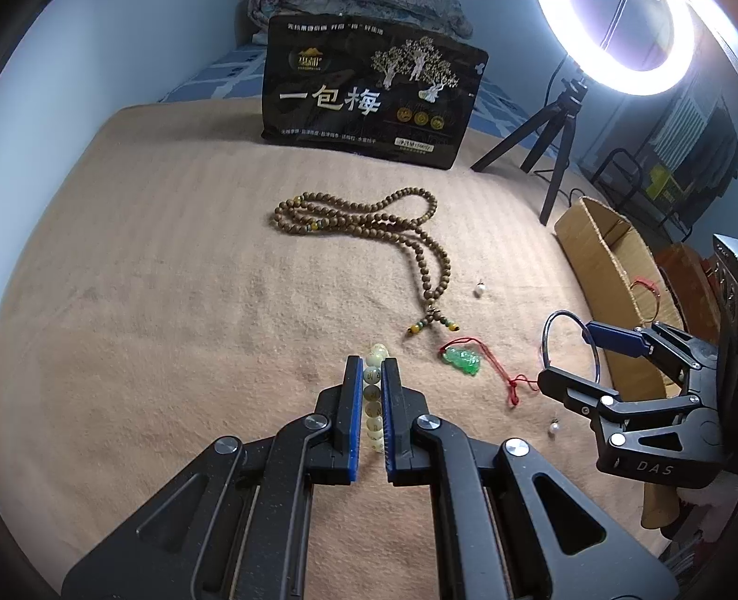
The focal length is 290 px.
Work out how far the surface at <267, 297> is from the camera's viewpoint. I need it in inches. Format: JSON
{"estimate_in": 7.4}

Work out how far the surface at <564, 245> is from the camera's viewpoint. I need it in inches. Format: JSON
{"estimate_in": 11.6}

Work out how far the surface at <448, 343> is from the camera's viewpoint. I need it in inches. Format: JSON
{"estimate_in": 7.6}

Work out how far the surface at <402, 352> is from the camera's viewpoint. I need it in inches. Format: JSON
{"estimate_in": 7.5}

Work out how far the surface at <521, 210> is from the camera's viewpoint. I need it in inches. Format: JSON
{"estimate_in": 12.6}

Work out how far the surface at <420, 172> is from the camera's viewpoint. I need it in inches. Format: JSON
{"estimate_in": 12.1}

